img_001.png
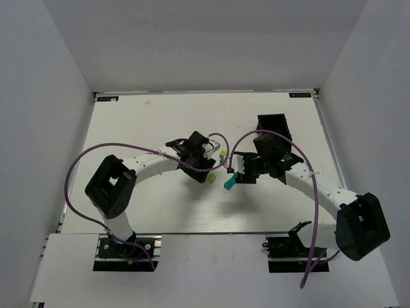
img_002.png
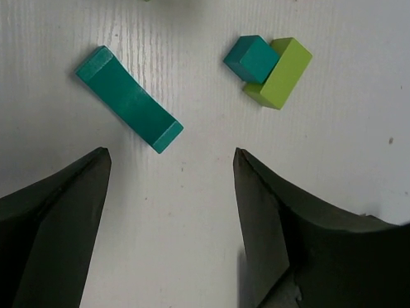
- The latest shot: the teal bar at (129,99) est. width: 2.4 centimetres
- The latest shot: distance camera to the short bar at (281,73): 24.1 centimetres
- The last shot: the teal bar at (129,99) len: 7.6 centimetres
